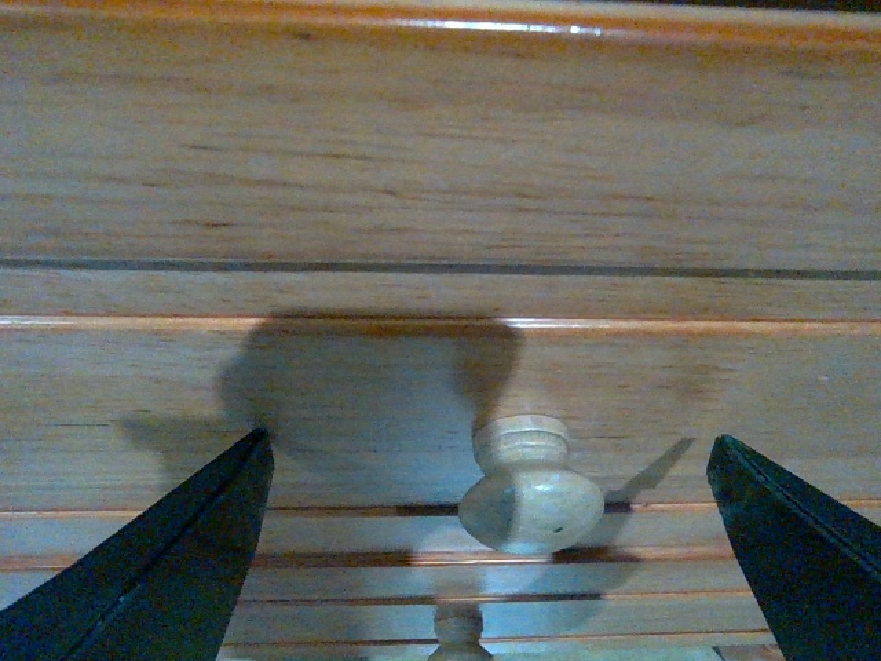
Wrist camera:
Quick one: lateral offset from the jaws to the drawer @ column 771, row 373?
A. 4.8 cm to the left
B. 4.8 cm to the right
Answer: B
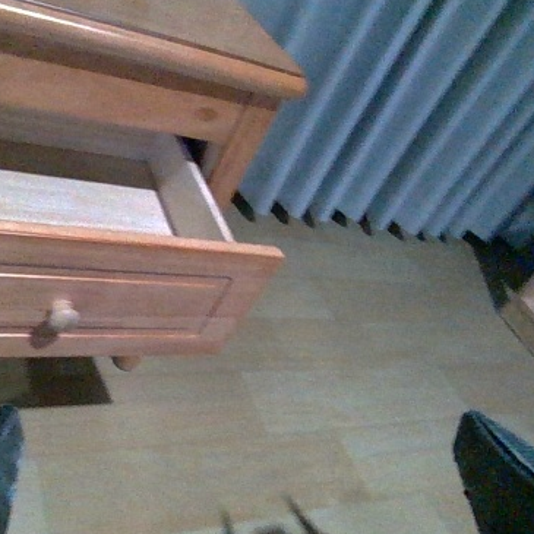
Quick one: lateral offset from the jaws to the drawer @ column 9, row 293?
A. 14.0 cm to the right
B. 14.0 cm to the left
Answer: B
